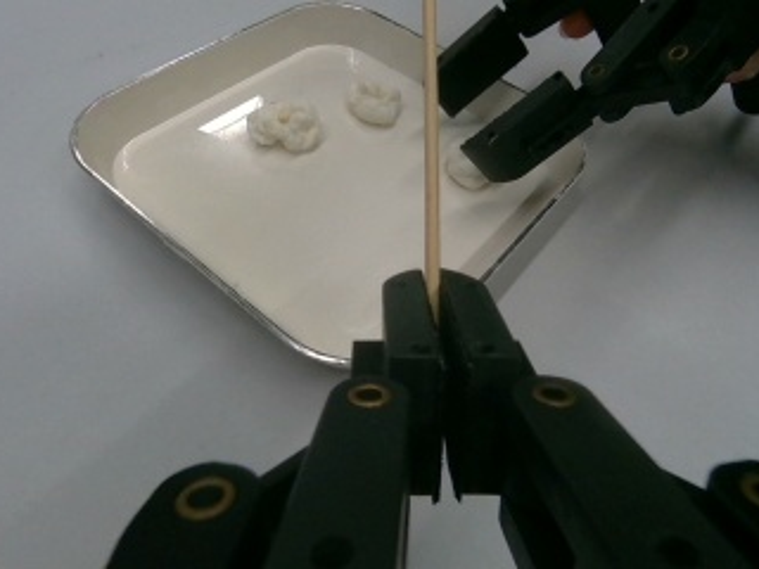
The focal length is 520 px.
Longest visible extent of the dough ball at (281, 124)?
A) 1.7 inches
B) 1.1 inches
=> B)
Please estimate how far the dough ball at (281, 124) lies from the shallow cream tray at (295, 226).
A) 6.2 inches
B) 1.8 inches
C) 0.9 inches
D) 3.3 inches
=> B)
